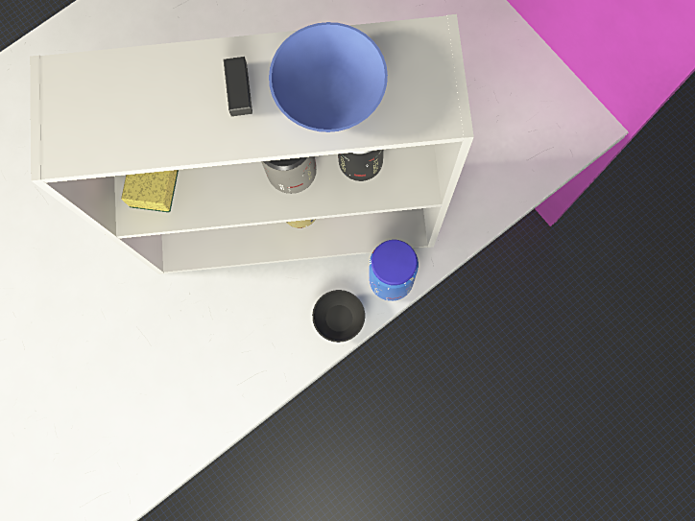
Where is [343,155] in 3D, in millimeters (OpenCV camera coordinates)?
(-6, -143, 1027)

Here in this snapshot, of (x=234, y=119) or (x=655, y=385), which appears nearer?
(x=234, y=119)

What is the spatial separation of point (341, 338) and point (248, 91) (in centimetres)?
57.5

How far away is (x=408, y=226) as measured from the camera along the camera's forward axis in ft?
4.45

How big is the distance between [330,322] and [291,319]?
0.07 meters

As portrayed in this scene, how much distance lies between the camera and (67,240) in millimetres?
1378

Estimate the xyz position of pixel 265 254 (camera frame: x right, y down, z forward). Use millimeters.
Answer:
(-148, -10, 1351)

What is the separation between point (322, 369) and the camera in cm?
131.4

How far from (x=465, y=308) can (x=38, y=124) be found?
1329 mm

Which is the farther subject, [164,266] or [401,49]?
[164,266]

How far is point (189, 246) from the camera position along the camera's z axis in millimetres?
1358

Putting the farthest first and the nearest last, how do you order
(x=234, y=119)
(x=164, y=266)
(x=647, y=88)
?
(x=164, y=266), (x=647, y=88), (x=234, y=119)

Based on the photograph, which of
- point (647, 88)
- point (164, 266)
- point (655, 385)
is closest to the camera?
point (647, 88)

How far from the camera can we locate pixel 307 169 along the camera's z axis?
1040 mm

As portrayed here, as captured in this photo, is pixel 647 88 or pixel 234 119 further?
pixel 647 88

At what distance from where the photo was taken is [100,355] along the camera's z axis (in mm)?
1330

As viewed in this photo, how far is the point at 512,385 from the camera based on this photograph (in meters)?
1.93

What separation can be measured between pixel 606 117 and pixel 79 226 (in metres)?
1.00

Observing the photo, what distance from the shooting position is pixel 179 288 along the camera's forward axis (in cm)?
135.3

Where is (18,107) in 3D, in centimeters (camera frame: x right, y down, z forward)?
(-62.8, -29.2, 143.8)

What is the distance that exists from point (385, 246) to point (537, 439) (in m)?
0.94

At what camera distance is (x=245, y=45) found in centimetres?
87.6

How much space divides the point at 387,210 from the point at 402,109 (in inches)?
10.47
